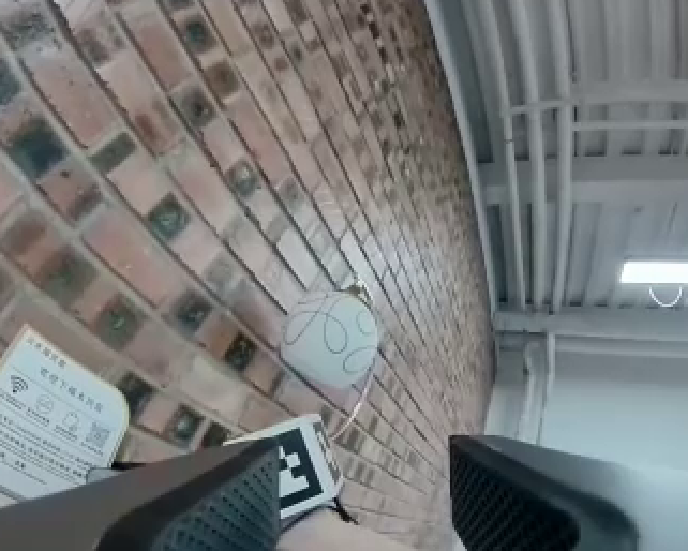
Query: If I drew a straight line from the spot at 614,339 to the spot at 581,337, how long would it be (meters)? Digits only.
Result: 0.29
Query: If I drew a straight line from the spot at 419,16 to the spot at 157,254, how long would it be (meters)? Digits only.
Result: 1.21
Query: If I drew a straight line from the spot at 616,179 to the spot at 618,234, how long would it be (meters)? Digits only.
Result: 0.67
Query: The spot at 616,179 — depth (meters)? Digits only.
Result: 1.52
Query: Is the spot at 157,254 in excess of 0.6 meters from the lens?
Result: No.
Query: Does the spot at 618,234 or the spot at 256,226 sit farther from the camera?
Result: spot at 618,234
